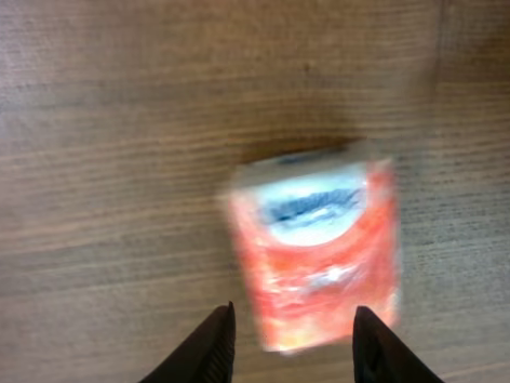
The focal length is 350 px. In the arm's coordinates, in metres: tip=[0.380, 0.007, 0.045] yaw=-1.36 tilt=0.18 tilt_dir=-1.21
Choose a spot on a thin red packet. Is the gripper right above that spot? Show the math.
Thin red packet: pixel (312, 198)
Spot straight below the gripper: (277, 257)
Error right in the picture ≈ 0.013 m
Error up in the picture ≈ 0.022 m
Picture right, in the arm's axes = (cos(yaw), sin(yaw)) = (cos(-1.36), sin(-1.36)) = (0.209, -0.978)
Picture up, in the arm's axes = (-sin(yaw), cos(yaw)) = (0.978, 0.209)
Move = error right × picture right + error up × picture up = 0.013 × (0.209, -0.978) + 0.022 × (0.978, 0.209) = (0.024, -0.008) m
Goal = tip + move = (0.380, 0.007) + (0.024, -0.008) = (0.404, -0.001) m
Length of the move = √(0.024² + (-0.008)²) = 0.025 m
Lined up (within 0.02 m)? 0.025 ≥ 0.02, so no
